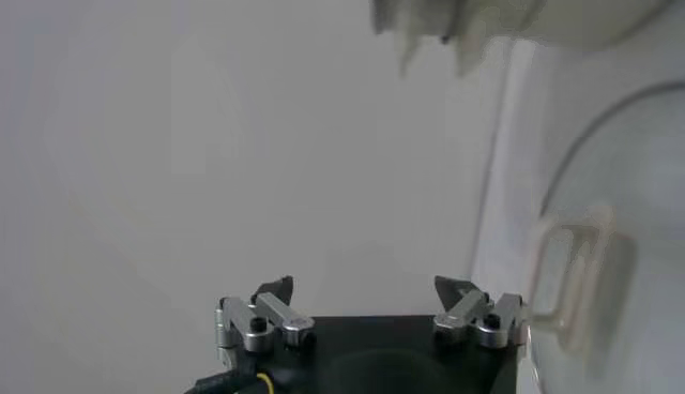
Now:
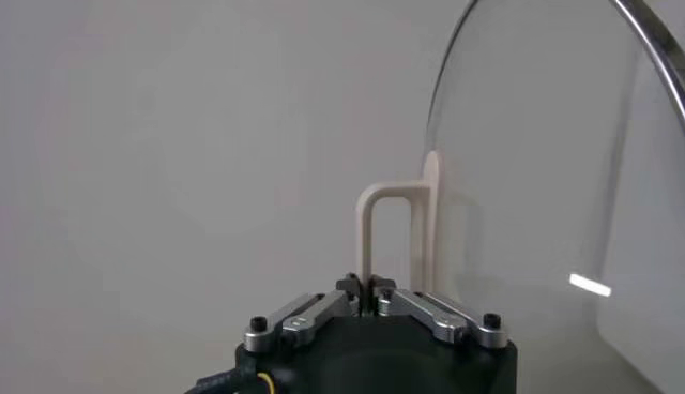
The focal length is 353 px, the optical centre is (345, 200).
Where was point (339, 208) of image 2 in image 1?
[273, 200]
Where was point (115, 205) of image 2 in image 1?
[99, 179]
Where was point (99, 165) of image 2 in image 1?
[90, 147]
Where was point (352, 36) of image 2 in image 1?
[293, 69]
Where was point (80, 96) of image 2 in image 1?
[83, 92]
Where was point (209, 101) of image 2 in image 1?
[181, 106]
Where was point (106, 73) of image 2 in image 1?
[105, 76]
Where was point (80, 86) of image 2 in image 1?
[84, 84]
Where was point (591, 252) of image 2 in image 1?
[462, 253]
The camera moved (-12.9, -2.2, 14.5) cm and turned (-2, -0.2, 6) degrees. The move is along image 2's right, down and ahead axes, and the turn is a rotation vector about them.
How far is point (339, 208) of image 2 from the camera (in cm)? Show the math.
Same point in image 1: (273, 200)
Lens distortion: small
Corrected for the turn = (273, 200) rotated by (2, 0.2, -6) degrees = (274, 195)
Disparity in x = 274 - 339 = -65 px
Pixels from centre = 274 - 345 = -71 px
Depth = (focal length * move right - pixels from centre * move ahead) / disparity = (353 * (-12.9) - (-71) * 14.5) / (-65) = (-4553.7 - (-1029.5)) / (-65) = -3524.2 / (-65) = 54.2 cm
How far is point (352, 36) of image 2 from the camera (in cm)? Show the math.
Same point in image 1: (293, 69)
Lens distortion: small
Corrected for the turn = (293, 69) rotated by (2, 0.2, -6) degrees = (279, 61)
Disparity in x = 279 - 352 = -73 px
Pixels from centre = 279 - 345 = -66 px
Depth = (focal length * move right - pixels from centre * move ahead) / disparity = (353 * (-12.9) - (-66) * 14.5) / (-73) = (-4553.7 - (-957)) / (-73) = -3596.7 / (-73) = 49.3 cm
